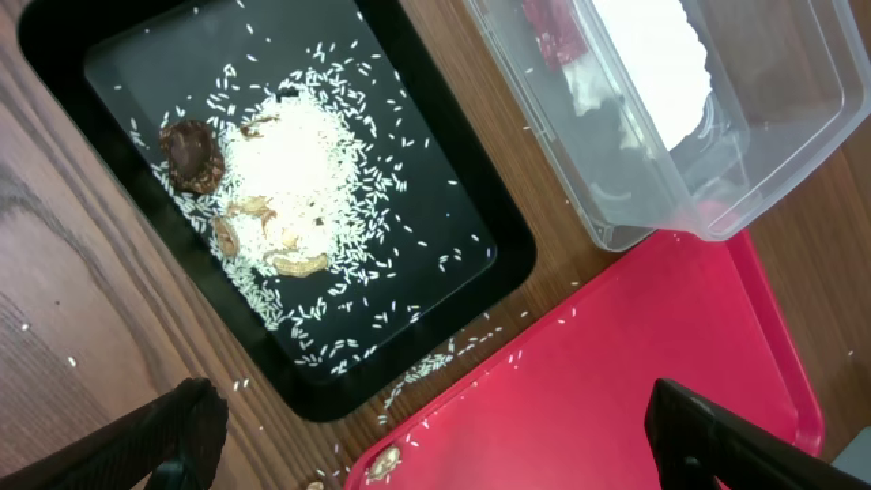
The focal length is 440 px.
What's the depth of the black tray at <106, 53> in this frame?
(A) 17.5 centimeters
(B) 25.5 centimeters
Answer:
(B)
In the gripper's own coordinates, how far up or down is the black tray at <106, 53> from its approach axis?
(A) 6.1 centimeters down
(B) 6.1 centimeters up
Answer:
(B)
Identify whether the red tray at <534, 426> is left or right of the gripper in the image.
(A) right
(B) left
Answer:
(A)
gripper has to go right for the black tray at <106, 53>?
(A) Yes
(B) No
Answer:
(B)
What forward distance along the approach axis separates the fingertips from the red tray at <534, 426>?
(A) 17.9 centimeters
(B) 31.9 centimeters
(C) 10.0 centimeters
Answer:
(A)
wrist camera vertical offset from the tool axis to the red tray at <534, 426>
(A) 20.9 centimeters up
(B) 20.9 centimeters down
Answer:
(B)
